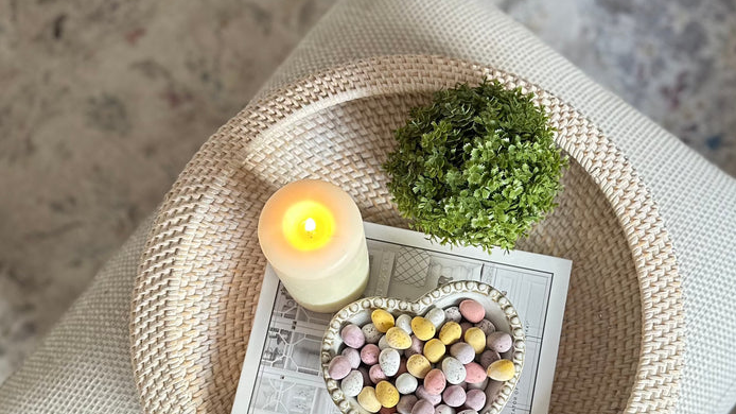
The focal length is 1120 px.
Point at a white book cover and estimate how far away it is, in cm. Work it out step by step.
Location: (405, 274)
Opposite edges: (240, 382), (558, 334)
Size in the image = sqrt((558 - 240)^2 + (382 - 334)^2) = 322 px
Physical size: about 26.8 cm
Depth = focal length * physical size / size in the image = 1120 * 26.8 / 322 = 93.2 cm
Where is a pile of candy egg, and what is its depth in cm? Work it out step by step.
Location: (423, 369)
Opposite edges: (330, 374), (512, 363)
Size in the image = sqrt((512 - 330)^2 + (374 - 363)^2) = 182 px
Physical size: about 14.5 cm
Depth = focal length * physical size / size in the image = 1120 * 14.5 / 182 = 89.2 cm
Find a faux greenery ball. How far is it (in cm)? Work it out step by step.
Location: (475, 166)
Opposite edges: (390, 187), (556, 147)
Size in the image = sqrt((556 - 390)^2 + (187 - 147)^2) = 171 px
Physical size: about 12.9 cm
Depth = focal length * physical size / size in the image = 1120 * 12.9 / 171 = 84.5 cm
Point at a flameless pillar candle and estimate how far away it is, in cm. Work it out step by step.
Location: (315, 244)
Opposite edges: (292, 183), (340, 307)
Size in the image = sqrt((340 - 292)^2 + (307 - 183)^2) = 133 px
Physical size: about 9.9 cm
Depth = focal length * physical size / size in the image = 1120 * 9.9 / 133 = 83.4 cm
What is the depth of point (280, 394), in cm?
92.7
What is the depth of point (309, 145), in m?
0.95
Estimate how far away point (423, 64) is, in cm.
94.0
